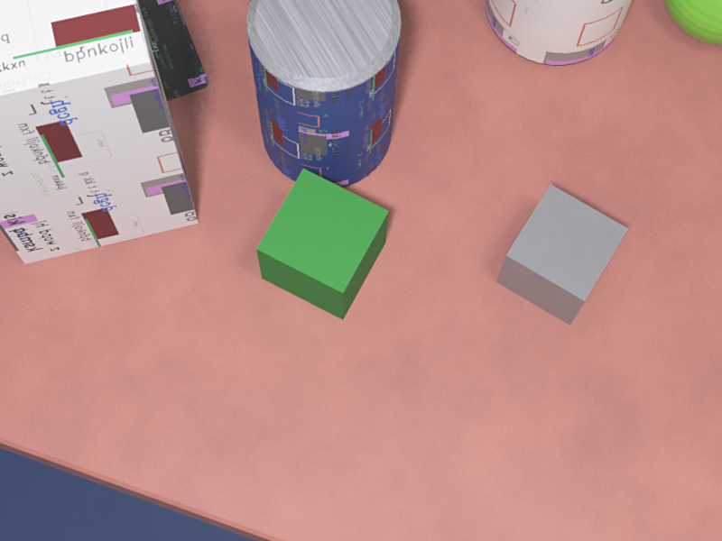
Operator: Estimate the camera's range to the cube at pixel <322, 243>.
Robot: The depth is 62.6 cm.
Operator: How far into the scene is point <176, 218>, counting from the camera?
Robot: Close to 66.2 cm.
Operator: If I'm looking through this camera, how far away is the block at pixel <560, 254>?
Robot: Roughly 62.9 cm.
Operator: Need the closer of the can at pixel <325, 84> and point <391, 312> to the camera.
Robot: Should be the can at pixel <325, 84>.
